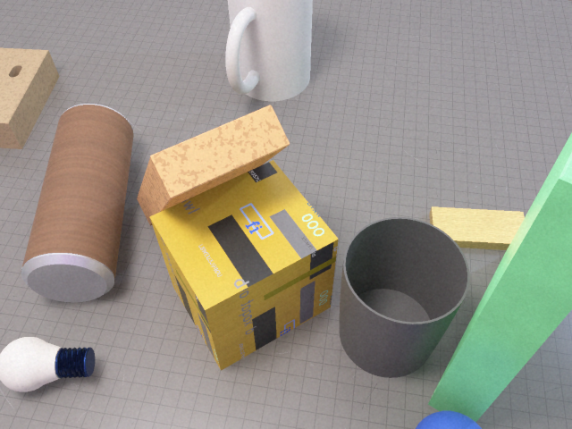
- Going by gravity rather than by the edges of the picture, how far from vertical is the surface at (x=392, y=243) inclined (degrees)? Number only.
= 2
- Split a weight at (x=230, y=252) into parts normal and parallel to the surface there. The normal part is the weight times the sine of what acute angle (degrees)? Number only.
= 90
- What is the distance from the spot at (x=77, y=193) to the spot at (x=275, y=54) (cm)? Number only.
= 19
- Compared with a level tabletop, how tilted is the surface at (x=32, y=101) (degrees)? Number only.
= 90
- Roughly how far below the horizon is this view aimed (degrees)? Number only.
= 53
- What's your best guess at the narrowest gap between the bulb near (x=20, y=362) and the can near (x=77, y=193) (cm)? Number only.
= 3
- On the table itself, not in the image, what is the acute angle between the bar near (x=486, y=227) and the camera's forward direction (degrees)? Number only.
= 85
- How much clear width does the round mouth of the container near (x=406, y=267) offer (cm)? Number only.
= 6
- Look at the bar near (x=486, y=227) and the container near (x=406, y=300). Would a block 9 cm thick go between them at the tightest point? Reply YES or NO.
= NO
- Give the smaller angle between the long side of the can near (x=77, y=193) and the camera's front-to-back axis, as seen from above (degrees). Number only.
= 3
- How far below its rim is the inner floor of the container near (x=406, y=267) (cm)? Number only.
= 7
